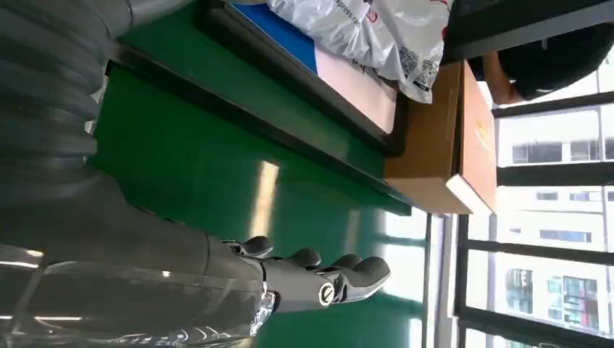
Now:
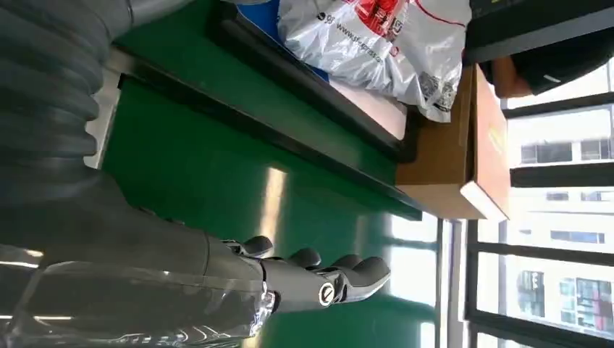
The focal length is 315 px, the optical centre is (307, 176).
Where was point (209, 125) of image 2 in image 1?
[198, 115]
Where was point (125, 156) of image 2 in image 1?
[113, 143]
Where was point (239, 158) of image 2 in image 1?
[228, 149]
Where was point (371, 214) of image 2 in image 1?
[361, 209]
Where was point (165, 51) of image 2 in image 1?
[153, 39]
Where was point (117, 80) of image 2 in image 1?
[105, 67]
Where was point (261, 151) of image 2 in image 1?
[251, 144]
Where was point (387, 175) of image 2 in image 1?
[376, 168]
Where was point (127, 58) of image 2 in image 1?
[116, 46]
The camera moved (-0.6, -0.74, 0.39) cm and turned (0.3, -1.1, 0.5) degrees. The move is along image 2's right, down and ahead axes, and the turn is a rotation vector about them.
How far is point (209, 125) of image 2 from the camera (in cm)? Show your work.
In image 1: (198, 115)
Lens distortion: small
Corrected for the turn = (198, 115) rotated by (-0.3, 1.1, -0.5) degrees = (204, 118)
Disparity in y = 118 − 125 = -7 px, too small to triangulate
Depth ≈ 30.5 cm
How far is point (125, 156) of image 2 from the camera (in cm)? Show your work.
In image 1: (113, 143)
Lens distortion: small
Corrected for the turn = (113, 143) rotated by (-0.3, 1.1, -0.5) degrees = (121, 147)
Disparity in y = 147 − 156 = -9 px, too small to triangulate
Depth ≈ 25.1 cm
